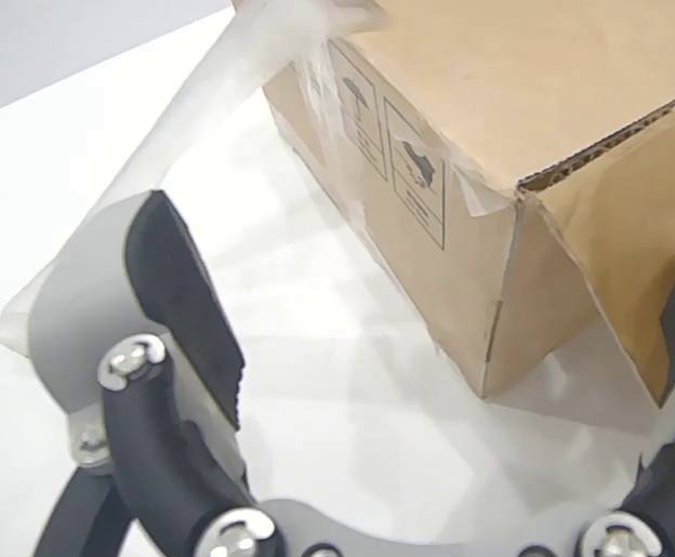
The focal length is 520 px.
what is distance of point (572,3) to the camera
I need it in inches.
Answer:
~6.1 in
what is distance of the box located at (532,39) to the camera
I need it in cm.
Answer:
~14.9 cm
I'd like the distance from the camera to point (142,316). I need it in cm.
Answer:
~9.1 cm
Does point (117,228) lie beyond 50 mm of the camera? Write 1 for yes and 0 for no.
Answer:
1
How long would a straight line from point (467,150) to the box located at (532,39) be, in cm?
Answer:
~5.3 cm
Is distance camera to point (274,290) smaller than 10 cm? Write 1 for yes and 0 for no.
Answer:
0
